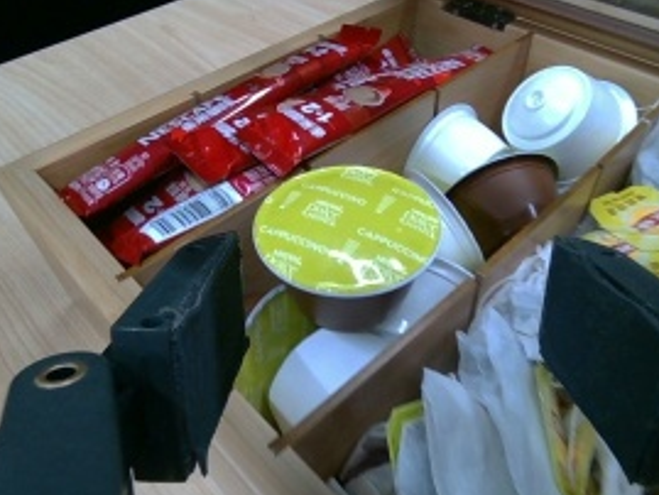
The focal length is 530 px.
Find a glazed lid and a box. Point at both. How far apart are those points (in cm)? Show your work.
Glazed lid: pixel (349, 221), depth ≈ 15.2 cm
Box: pixel (581, 37), depth ≈ 23.3 cm
Difference in the image plane ≈ 13.4 cm
Depth difference = 23.3 − 15.2 = 8.1 cm
Straight-line distance = √(difference in the image plane² + depth difference²) = √(13.4² + 8.1²) = 15.7 cm
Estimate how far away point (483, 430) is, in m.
0.116
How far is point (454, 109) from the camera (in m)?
0.227
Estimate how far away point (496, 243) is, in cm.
20.0
